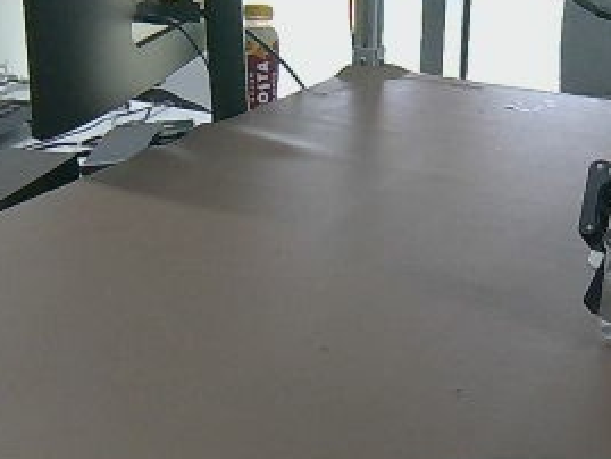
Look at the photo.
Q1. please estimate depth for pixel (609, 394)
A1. 61.1 centimeters

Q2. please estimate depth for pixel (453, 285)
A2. 76.8 centimeters

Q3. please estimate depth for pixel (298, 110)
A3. 124.3 centimeters

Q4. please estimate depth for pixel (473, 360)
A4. 65.5 centimeters

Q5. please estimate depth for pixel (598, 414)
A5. 58.8 centimeters

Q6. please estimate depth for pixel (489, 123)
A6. 120.4 centimeters

